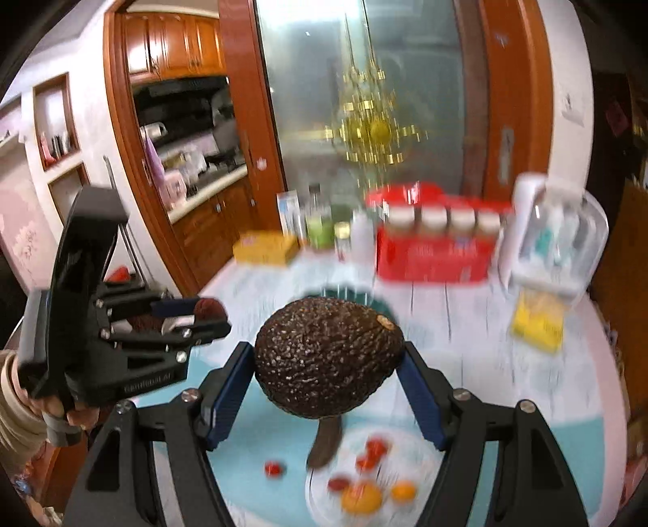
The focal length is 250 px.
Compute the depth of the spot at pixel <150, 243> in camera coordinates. About 119 cm from the camera.
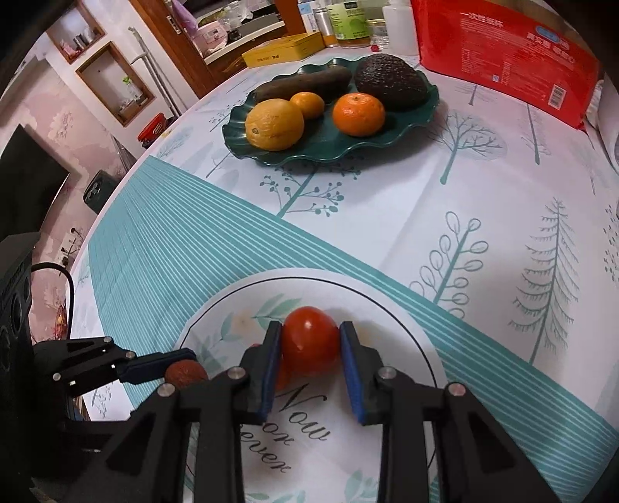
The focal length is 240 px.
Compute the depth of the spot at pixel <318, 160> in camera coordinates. About 16 cm from the camera.
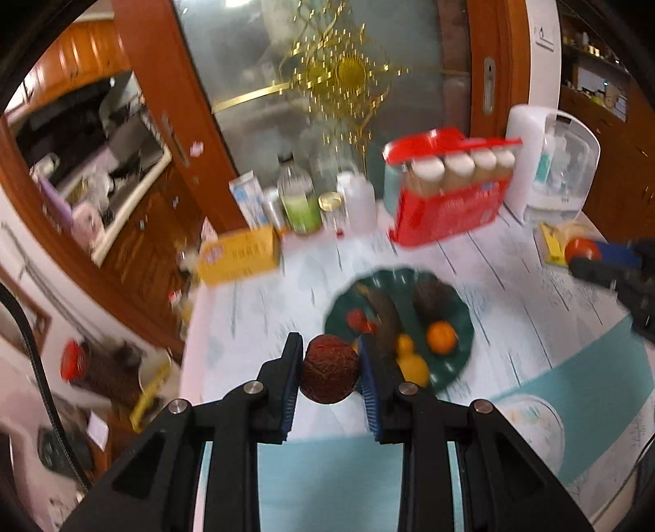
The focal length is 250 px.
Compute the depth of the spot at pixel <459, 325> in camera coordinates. About 36 cm from the camera.
